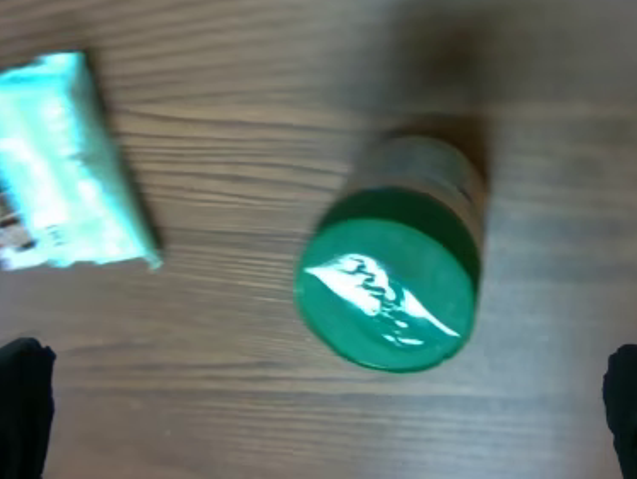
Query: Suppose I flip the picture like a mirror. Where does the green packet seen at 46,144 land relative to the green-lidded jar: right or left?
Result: Right.
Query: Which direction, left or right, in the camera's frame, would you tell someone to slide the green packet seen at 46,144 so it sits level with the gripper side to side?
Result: Right.
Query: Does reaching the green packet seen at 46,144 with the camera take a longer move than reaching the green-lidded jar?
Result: Yes.
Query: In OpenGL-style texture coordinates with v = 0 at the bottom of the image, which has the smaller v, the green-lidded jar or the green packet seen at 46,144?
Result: The green-lidded jar.
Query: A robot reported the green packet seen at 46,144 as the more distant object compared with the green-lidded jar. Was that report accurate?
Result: Yes.
